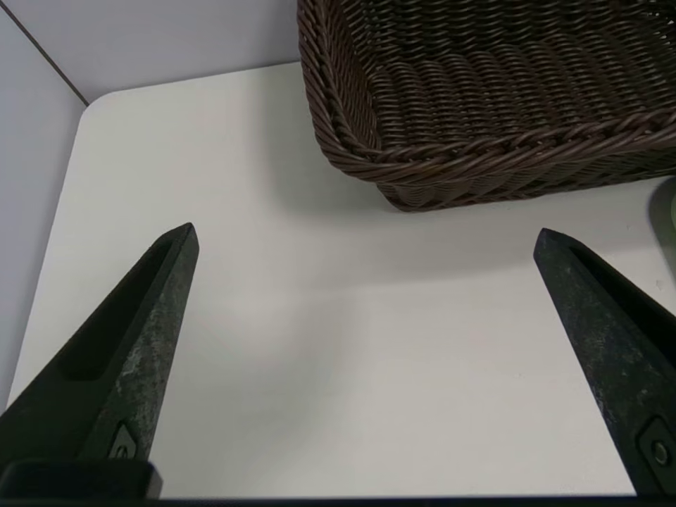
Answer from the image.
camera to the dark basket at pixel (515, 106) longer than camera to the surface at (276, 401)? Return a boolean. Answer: True
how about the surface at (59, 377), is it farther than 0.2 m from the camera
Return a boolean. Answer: False
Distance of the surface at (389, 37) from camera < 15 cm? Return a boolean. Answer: False
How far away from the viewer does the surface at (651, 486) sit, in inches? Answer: ~3.1 in.
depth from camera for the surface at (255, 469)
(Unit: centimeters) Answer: ~25.2 cm.
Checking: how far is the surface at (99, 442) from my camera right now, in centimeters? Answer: ~6.5 cm.
